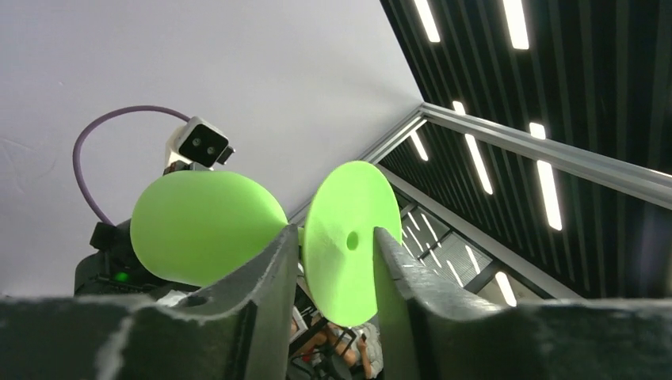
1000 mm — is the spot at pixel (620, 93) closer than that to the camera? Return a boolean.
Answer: false
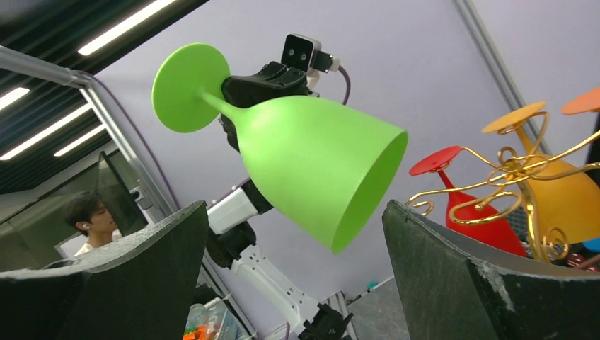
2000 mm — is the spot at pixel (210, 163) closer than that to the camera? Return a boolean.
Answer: true
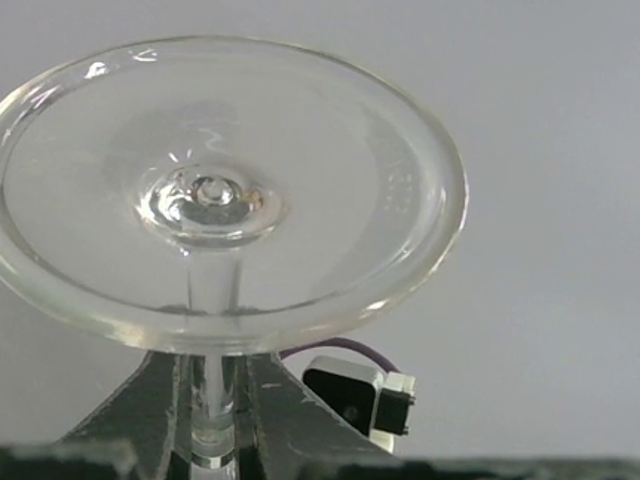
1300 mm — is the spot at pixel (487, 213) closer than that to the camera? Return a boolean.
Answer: true
